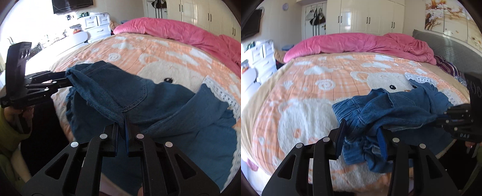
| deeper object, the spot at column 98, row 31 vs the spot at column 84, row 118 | spot at column 98, row 31 |
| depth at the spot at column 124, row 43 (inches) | 18.7 |
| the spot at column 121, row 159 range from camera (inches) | 4.5 |
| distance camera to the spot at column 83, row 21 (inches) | 38.9 |
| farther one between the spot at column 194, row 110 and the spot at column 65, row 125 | spot at column 65, row 125 |
